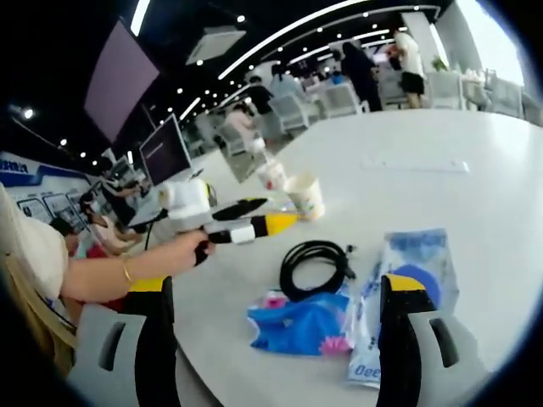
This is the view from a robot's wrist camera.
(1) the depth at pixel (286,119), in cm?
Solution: Approximately 236.3 cm.
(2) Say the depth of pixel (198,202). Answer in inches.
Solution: About 9.0 in from the camera.
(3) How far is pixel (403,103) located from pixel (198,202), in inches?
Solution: Roughly 101.9 in in a straight line.
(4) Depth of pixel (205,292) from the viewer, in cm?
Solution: It's roughly 30.8 cm from the lens.
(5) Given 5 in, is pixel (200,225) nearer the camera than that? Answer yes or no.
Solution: No.
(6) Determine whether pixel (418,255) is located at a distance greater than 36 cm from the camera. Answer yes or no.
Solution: No.
